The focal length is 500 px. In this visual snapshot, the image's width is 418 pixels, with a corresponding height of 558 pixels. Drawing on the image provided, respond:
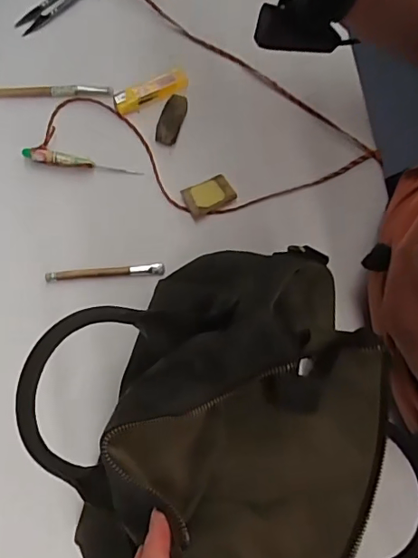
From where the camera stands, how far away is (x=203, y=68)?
52.9cm

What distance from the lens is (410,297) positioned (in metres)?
0.338

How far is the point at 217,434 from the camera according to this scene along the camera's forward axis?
0.369 meters

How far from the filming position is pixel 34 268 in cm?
47.1

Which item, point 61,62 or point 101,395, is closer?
point 101,395

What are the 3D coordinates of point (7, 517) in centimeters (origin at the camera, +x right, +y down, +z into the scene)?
(-17.6, 20.8, 42.1)

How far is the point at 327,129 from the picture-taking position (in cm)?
52.8

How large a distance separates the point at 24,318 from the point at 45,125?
19.5cm

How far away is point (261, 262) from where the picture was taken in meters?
0.359

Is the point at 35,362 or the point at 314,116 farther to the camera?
the point at 314,116

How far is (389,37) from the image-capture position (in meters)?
0.419

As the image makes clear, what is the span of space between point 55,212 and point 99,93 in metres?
0.133

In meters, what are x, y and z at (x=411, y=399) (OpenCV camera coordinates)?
(0.161, 0.097, 0.418)

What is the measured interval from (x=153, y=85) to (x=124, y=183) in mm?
104

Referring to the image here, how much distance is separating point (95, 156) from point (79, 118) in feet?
0.141

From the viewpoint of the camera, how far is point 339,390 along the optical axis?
355 mm

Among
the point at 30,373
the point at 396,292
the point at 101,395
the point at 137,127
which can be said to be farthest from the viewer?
the point at 137,127

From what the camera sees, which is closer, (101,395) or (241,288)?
(241,288)

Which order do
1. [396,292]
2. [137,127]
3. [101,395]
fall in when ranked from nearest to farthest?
1. [396,292]
2. [101,395]
3. [137,127]

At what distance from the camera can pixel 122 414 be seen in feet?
1.058

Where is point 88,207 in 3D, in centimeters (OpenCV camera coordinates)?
(-12.1, -7.0, 49.2)

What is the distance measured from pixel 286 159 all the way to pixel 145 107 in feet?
0.501

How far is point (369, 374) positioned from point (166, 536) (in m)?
0.166
